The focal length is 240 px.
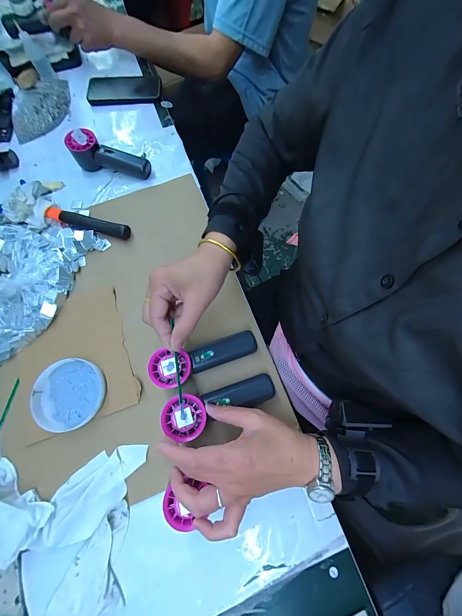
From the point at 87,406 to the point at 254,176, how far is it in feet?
1.323

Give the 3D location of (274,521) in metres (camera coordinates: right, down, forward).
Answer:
(0.058, 0.285, 0.325)

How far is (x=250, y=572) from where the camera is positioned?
0.310m

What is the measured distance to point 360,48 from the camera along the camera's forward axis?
0.614 ft

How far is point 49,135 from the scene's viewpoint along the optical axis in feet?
1.782

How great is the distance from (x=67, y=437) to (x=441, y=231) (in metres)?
0.483

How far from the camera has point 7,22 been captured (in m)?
0.541

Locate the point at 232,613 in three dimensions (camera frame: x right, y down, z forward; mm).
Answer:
(1, 371, 297)

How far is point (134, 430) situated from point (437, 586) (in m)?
0.575

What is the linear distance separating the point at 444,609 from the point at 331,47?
786mm

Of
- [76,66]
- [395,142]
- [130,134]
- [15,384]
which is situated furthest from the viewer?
[76,66]

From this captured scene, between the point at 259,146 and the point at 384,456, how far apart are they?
1.339 feet

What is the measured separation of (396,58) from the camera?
6.74 inches

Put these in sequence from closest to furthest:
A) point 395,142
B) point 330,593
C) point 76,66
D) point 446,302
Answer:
point 446,302 < point 395,142 < point 330,593 < point 76,66

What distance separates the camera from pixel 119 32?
0.593 m

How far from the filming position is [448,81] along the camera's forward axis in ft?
0.481

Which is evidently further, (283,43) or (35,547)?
(283,43)

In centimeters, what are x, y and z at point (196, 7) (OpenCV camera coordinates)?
(-24.7, -212.5, 172.8)

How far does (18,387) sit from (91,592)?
288 millimetres

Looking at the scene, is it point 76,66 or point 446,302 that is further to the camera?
point 76,66

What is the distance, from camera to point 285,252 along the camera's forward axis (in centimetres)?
126.9

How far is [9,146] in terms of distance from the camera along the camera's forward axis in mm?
527

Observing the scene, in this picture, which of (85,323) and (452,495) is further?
(85,323)
